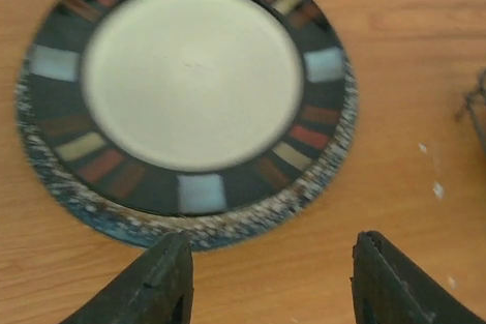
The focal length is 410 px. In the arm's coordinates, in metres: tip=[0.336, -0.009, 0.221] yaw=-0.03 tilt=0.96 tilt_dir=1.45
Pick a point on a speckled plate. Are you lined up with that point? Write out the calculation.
Speckled plate: pixel (187, 89)
Spot straight below the gripper: (230, 312)
Gap right in the image ≈ -0.041 m
Gap up in the image ≈ 0.144 m
Image right, in the arm's axes = (cos(yaw), sin(yaw)) = (cos(-0.03), sin(-0.03)) = (1.000, -0.030)
Image up, in the arm's axes = (-sin(yaw), cos(yaw)) = (0.030, 1.000)
Move = gap right × image right + gap up × image up = -0.041 × (1.000, -0.030) + 0.144 × (0.030, 1.000) = (-0.037, 0.145) m
New position = tip + move = (0.336, -0.009) + (-0.037, 0.145) = (0.299, 0.136) m
Length of the move = √((-0.037)² + 0.145²) = 0.150 m
Lined up (within 0.02 m)? 0.150 ≥ 0.02, so no
